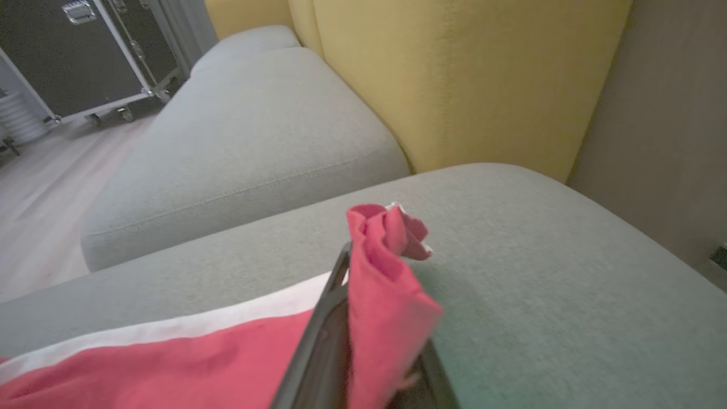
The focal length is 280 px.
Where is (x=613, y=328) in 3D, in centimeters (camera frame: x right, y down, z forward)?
(15.0, 6.1, 16.4)

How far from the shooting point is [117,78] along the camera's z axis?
1.808 metres

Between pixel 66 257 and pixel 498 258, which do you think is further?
pixel 66 257

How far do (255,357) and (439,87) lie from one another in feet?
1.261

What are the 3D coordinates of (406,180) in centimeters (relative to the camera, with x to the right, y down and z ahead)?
(5.1, -5.7, 34.0)

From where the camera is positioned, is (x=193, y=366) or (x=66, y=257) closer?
(x=193, y=366)

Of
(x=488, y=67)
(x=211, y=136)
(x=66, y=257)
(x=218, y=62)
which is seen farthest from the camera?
(x=218, y=62)

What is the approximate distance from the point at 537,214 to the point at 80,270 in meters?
1.231

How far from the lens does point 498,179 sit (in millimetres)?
308

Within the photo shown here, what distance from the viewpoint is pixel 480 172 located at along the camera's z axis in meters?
0.328

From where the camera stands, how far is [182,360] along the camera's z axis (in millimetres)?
145

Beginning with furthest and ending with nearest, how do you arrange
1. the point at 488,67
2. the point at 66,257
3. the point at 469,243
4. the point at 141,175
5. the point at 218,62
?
1. the point at 218,62
2. the point at 66,257
3. the point at 141,175
4. the point at 488,67
5. the point at 469,243

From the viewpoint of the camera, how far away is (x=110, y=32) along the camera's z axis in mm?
1653

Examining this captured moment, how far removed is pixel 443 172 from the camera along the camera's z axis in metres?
0.341

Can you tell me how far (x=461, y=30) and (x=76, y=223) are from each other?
4.858ft

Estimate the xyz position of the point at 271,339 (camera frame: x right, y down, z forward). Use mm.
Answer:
(-50, 61, 150)

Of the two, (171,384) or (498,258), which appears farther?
(498,258)

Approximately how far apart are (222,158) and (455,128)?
0.369 meters

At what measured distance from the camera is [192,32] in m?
2.584

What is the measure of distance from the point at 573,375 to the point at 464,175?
0.226m

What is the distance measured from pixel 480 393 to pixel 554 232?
154mm

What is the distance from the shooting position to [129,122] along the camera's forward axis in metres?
1.994

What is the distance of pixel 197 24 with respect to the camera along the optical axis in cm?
255.7
